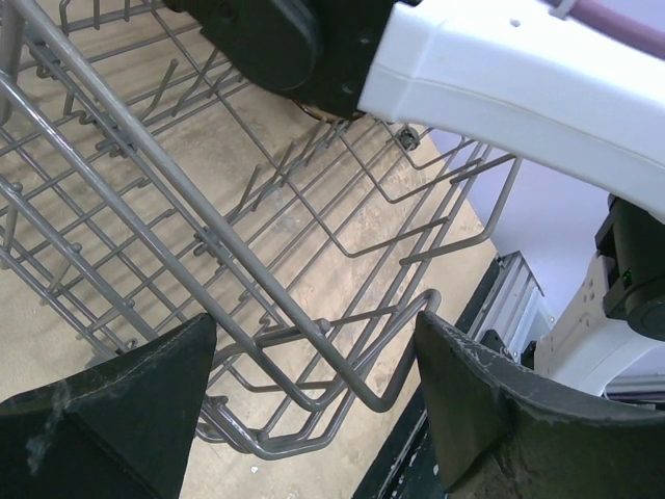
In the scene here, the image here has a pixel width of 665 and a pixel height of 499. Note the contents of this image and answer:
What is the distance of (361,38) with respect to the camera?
14.6 centimetres

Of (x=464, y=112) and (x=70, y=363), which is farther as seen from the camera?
(x=70, y=363)

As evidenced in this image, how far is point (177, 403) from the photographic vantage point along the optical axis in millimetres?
109

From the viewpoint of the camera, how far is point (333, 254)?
0.454 meters

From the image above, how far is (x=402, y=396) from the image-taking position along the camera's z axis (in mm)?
461

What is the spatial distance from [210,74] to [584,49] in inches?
14.15

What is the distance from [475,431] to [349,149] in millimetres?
452

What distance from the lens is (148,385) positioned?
9.2 cm

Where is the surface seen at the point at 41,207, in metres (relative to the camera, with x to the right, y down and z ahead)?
(-0.211, -0.032, 0.284)

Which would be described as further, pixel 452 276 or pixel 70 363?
pixel 452 276

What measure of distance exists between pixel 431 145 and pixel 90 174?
602 millimetres

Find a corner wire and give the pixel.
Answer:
[395,390]

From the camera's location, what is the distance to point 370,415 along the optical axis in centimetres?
42.4

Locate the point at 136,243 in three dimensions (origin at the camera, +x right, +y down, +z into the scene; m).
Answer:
(-0.159, -0.007, 0.317)

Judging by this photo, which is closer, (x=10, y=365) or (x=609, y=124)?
(x=609, y=124)

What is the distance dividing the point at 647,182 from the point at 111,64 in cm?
39.3

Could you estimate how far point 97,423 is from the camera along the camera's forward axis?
0.072 m

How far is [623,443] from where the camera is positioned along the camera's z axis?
1.84 inches
